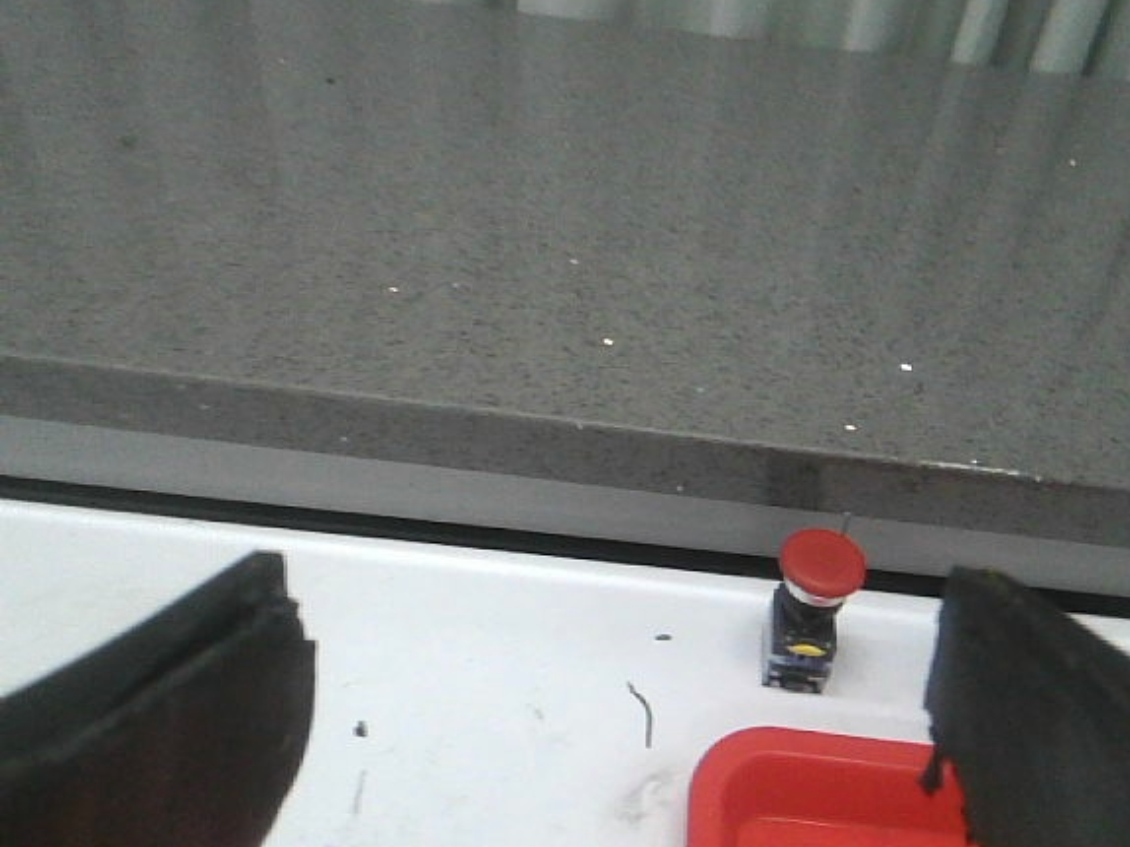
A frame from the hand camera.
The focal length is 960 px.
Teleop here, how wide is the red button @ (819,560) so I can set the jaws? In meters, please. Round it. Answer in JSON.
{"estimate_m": 0.04}
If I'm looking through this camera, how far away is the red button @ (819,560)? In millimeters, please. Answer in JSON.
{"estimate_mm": 432}
